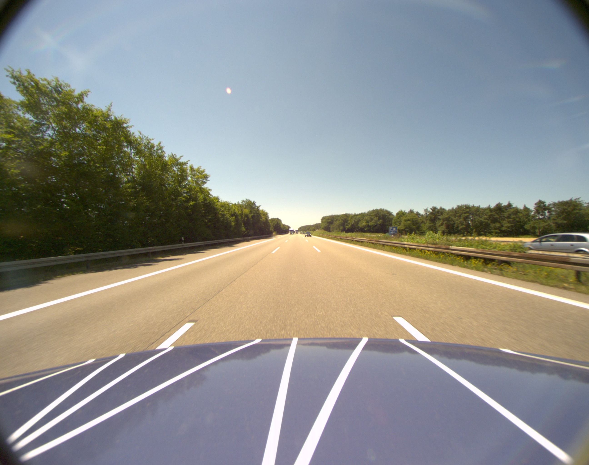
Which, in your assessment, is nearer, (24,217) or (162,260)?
(24,217)

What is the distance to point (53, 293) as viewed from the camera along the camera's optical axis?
620 cm

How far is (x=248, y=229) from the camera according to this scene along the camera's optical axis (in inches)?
1831

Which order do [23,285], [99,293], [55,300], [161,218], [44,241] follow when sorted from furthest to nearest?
[161,218], [44,241], [23,285], [99,293], [55,300]

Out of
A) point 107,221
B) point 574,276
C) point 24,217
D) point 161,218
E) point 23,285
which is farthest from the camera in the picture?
point 161,218

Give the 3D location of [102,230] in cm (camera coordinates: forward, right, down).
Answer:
(1230, -1149, -26)

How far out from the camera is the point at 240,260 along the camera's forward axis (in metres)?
12.0

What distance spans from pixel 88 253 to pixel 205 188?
1711 centimetres

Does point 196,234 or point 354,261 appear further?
point 196,234

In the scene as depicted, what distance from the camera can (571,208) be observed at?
7492 cm

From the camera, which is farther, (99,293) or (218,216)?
(218,216)

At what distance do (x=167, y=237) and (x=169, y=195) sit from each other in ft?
12.7

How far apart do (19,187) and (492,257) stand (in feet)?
62.0

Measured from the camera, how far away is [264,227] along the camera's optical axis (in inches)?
2675

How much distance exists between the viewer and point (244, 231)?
4429 cm

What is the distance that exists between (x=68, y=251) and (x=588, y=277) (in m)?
19.0

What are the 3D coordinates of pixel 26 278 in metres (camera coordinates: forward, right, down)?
(8.73, -11.37, 1.83)

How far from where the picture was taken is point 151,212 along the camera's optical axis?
626 inches

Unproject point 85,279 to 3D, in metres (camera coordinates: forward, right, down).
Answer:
(8.14, -8.29, 1.75)

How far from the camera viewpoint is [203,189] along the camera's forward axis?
88.6 feet

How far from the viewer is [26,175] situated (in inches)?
360

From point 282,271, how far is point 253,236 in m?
41.0

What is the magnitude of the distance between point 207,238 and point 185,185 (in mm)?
6461
